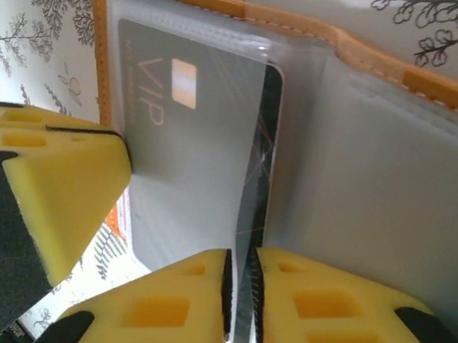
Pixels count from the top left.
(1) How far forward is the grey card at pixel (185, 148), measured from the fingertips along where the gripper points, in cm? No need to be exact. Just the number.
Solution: 2
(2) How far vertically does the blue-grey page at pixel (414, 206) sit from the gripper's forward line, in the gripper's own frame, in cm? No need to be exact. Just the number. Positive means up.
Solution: 3
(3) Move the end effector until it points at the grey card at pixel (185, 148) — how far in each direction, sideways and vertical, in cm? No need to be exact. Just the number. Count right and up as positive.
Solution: [-2, 2]
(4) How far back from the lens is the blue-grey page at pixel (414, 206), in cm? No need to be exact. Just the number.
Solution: 7
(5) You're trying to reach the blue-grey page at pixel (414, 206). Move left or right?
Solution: right
